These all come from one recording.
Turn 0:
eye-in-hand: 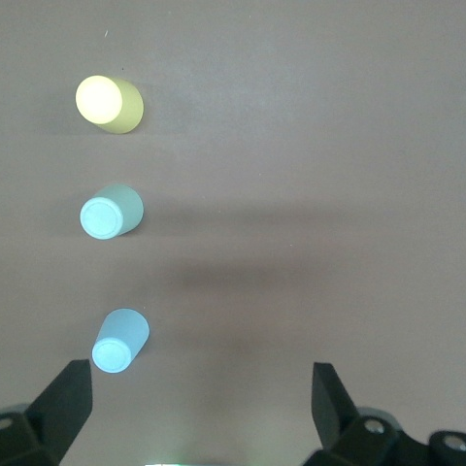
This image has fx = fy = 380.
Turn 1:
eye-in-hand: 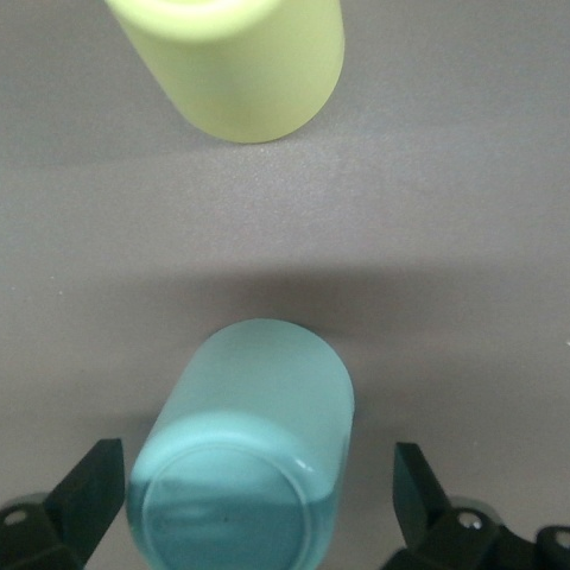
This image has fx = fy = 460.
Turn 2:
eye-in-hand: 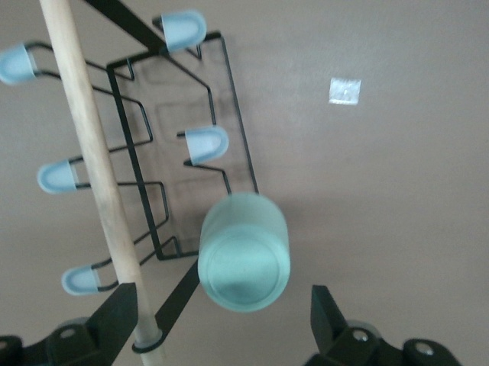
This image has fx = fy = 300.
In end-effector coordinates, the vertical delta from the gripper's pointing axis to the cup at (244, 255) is 1.6 centimeters up.
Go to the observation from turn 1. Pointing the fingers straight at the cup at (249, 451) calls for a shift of 0.0 centimeters left and 2.5 centimeters up.
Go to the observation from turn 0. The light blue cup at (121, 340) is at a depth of 53.5 centimeters.
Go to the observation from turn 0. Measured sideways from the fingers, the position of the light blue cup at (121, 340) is 14.1 centimeters left.
